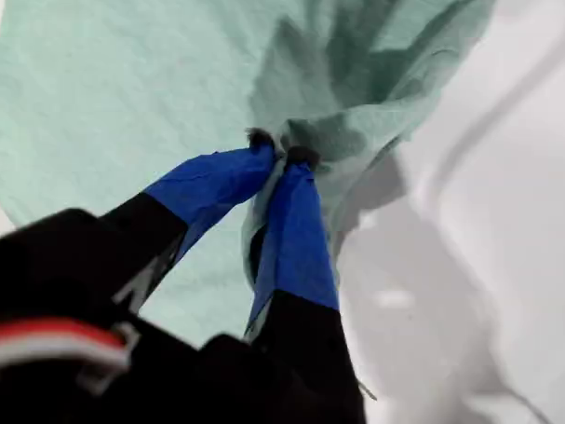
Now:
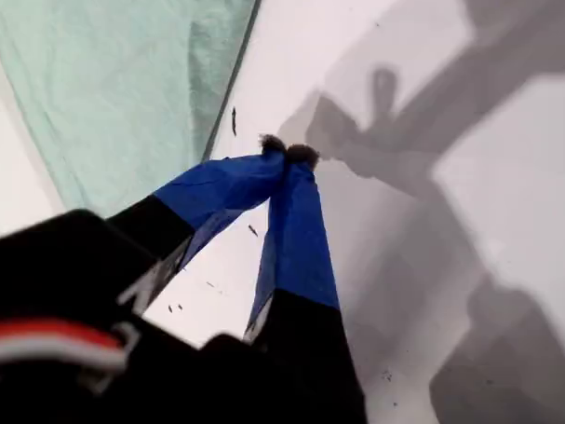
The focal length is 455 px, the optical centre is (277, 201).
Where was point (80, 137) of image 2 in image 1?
[158, 308]
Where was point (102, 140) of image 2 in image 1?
[185, 315]
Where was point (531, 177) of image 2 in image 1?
[525, 383]
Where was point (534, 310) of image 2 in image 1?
out of view
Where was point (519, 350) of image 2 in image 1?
out of view
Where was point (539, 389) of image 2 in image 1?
out of view
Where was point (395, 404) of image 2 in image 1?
out of view
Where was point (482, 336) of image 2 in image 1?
out of view
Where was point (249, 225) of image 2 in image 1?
hidden
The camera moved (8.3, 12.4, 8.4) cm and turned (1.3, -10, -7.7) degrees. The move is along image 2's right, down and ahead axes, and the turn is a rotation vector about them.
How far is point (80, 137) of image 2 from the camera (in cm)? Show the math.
In image 1: (158, 308)
Lens distortion: small
With the camera's turn undone = (158, 308) rotated by (-1.3, 10, 7.7) degrees = (226, 304)
Shift in y = 304 - 137 = 167 px
Pixels from centre = 304 - 201 = 103 px
Depth = (focal length · move down - pixels from centre · move ahead) / shift = (455 · 12.4 - 103 · 8.4) / 167 = (5642 - 865.2) / 167 = 4776.8 / 167 = 28.6 cm
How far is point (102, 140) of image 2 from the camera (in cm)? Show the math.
In image 1: (185, 315)
Lens distortion: small
With the camera's turn undone = (185, 315) rotated by (-1.3, 10, 7.7) degrees = (250, 315)
Shift in y = 315 - 140 = 175 px
Pixels from centre = 315 - 201 = 114 px
Depth = (focal length · move down - pixels from centre · move ahead) / shift = (455 · 12.4 - 114 · 8.4) / 175 = (5642 - 957.6) / 175 = 4684.4 / 175 = 26.8 cm
